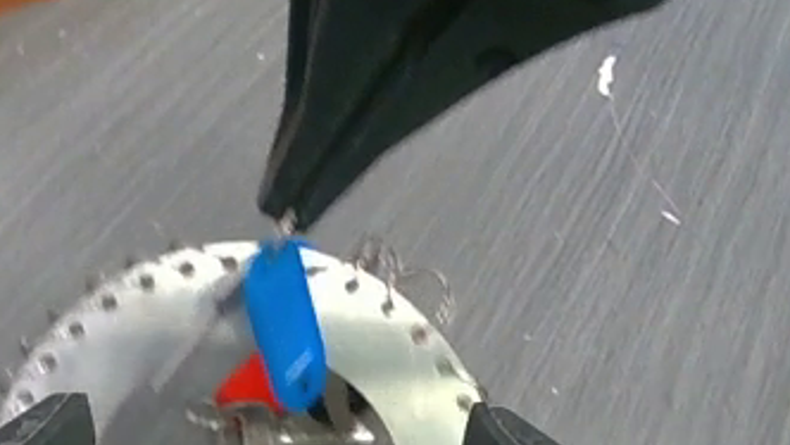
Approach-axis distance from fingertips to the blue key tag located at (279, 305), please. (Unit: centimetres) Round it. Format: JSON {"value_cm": 6}
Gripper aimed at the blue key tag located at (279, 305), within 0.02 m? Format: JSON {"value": false}
